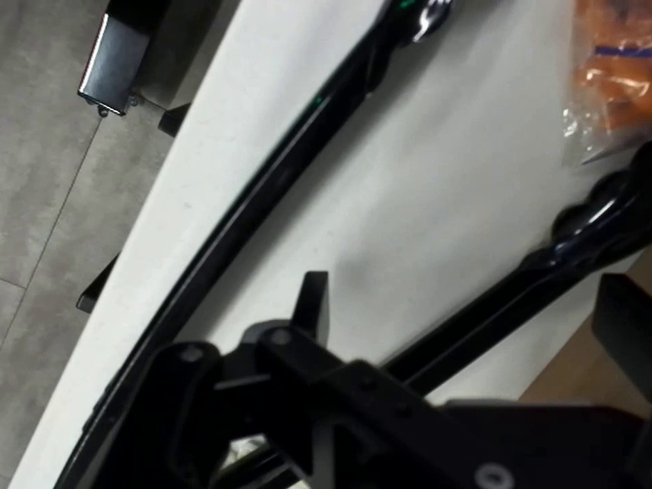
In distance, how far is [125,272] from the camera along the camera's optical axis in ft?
0.56

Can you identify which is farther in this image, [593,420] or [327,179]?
[327,179]

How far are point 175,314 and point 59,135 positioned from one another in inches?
37.57

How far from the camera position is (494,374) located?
0.20 metres

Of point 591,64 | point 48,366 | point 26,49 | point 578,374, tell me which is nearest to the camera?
point 591,64

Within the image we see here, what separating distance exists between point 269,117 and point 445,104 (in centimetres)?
5.7

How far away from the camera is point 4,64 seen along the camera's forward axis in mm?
933

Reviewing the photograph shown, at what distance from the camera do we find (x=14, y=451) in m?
1.18

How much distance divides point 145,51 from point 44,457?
79.7cm

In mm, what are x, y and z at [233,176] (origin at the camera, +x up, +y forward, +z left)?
(22, 164, 29)

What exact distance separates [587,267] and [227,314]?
5.05 inches

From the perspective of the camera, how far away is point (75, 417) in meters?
0.19

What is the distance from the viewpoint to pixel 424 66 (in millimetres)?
158

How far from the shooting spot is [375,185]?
0.556 ft

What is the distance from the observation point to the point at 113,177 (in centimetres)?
100.5

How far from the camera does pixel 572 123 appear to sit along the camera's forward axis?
6.63 inches

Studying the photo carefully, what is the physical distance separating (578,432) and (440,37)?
0.399ft

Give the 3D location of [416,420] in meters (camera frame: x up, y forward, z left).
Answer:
(-0.029, 0.082, -0.015)

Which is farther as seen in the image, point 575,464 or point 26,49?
point 26,49

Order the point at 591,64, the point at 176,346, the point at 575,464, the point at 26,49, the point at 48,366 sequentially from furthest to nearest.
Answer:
the point at 48,366
the point at 26,49
the point at 591,64
the point at 176,346
the point at 575,464

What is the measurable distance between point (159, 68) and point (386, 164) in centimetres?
90.1

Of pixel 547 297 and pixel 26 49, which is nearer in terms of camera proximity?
pixel 547 297

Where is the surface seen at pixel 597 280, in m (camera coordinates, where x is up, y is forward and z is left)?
(-0.014, 0.190, -0.107)
